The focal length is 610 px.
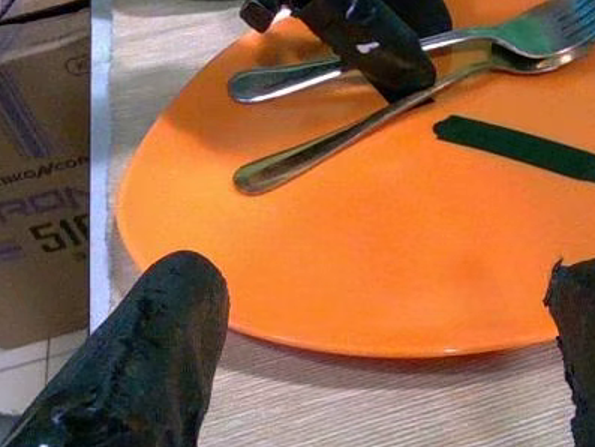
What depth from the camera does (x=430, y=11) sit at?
0.269m

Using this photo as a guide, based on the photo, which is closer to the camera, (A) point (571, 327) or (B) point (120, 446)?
(B) point (120, 446)

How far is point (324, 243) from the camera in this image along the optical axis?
8.06 inches

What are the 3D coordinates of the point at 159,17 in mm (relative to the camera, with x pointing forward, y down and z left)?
(359, -120, 80)

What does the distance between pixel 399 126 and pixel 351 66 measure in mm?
37

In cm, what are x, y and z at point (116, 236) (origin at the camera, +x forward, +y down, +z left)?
(24.1, 0.5, 7.0)

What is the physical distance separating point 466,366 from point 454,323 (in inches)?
0.49

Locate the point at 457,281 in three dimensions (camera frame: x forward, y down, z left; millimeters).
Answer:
(181, 18, -49)

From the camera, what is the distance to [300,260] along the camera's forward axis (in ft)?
0.660

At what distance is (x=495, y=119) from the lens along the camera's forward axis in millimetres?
235

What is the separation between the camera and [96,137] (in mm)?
296

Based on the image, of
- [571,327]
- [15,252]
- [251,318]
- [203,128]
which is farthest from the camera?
[15,252]

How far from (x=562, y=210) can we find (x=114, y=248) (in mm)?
165

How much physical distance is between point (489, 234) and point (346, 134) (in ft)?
0.246

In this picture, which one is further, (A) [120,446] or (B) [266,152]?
(B) [266,152]

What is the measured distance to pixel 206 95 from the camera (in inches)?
10.72

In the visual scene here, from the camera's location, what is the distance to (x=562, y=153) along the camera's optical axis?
0.703 ft

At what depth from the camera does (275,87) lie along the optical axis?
268mm

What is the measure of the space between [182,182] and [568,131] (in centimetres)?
14.9

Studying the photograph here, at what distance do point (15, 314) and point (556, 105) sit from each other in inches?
38.62

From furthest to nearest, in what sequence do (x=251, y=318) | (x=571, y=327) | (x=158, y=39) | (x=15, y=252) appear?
(x=15, y=252), (x=158, y=39), (x=251, y=318), (x=571, y=327)

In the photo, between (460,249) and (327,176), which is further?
(327,176)

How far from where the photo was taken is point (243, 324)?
178 millimetres
